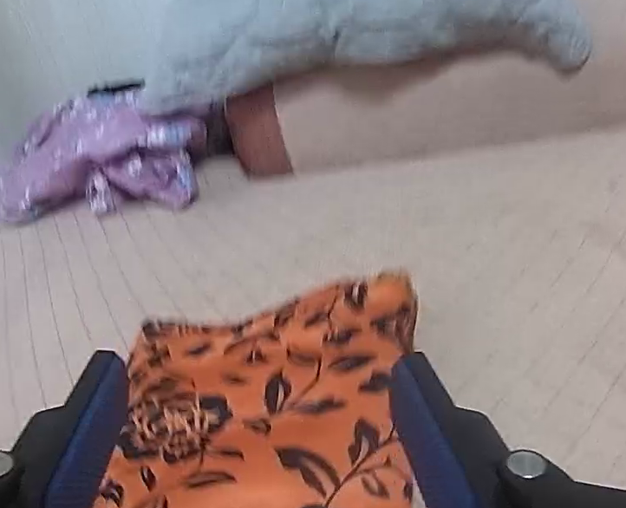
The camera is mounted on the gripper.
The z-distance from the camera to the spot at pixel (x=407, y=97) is 71 centimeters.
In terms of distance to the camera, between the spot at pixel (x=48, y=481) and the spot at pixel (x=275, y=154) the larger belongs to the spot at pixel (x=275, y=154).
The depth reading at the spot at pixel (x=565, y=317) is 41 centimeters.
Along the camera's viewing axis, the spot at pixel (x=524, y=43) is 64 centimeters out.
